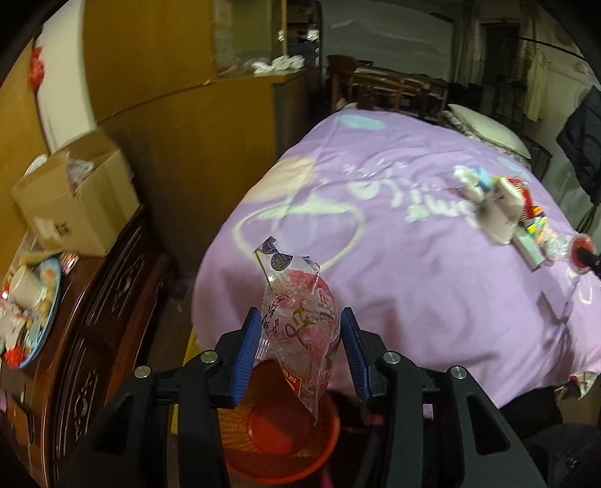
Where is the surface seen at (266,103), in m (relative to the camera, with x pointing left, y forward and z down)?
(0.071, 0.391, -0.308)

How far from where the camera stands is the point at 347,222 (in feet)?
0.944

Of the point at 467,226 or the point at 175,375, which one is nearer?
the point at 175,375

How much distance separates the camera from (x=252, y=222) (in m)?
0.292

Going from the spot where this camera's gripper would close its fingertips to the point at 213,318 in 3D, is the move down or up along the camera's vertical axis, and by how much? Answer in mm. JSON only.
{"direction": "down", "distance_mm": 51}

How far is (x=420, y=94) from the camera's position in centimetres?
147.3

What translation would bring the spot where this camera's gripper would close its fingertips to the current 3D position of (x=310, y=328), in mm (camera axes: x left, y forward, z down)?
(-4, -25, 0)

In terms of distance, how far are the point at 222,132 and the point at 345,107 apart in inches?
39.87

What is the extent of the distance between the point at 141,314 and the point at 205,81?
61.5 centimetres

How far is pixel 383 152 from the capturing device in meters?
0.432

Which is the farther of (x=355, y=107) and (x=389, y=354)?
(x=355, y=107)

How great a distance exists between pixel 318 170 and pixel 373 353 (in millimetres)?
346

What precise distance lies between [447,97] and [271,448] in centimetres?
417.1

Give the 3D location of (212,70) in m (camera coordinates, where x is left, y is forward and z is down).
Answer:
(0.180, 0.327, -0.373)

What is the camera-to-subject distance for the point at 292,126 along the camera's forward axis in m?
0.518

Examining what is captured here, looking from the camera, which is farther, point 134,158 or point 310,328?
point 134,158

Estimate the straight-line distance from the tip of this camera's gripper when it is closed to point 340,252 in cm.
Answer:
13.9

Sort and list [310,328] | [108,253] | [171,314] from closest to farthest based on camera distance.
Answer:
[310,328] → [108,253] → [171,314]

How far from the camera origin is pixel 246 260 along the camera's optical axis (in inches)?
10.12

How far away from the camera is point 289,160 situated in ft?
1.358

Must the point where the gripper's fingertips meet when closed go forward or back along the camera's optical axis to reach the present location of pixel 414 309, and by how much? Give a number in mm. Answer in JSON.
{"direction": "forward", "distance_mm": 80}

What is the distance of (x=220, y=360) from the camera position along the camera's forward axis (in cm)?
7.3

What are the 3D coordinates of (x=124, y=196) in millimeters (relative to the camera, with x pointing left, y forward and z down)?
(435, 431, -143)

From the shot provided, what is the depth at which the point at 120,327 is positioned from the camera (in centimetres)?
43.5

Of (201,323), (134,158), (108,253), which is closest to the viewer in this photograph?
(201,323)

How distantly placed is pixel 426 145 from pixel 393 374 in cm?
64.4

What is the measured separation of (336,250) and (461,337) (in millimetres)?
171
